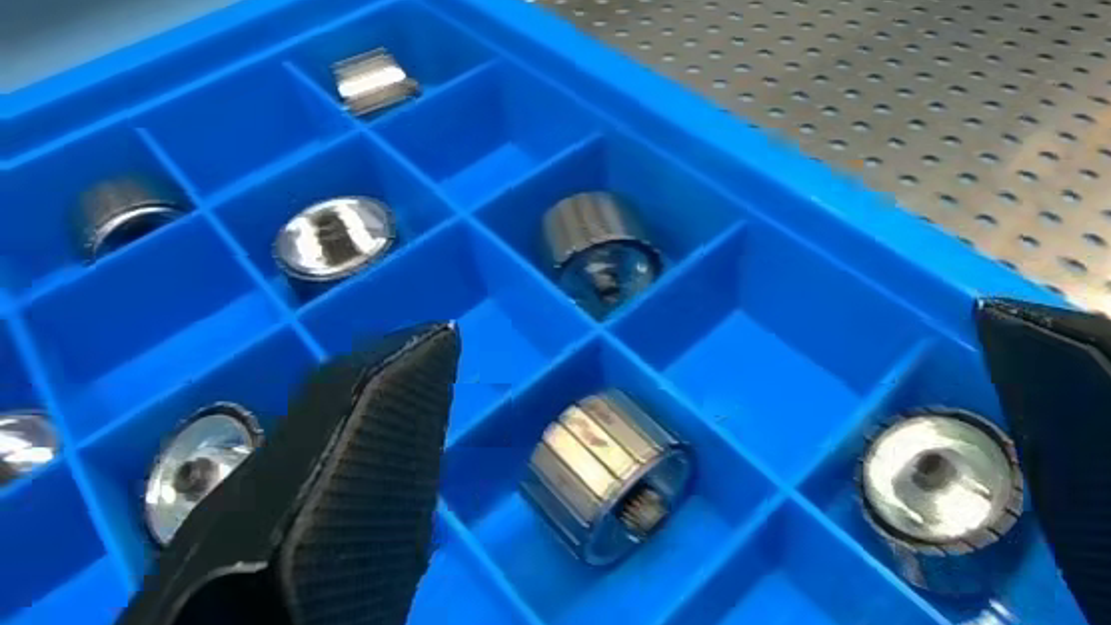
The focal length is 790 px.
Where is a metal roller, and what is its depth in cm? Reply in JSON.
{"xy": [610, 472], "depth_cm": 16.7}
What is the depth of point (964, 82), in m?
0.338
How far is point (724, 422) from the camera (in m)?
0.206
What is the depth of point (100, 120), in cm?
23.4
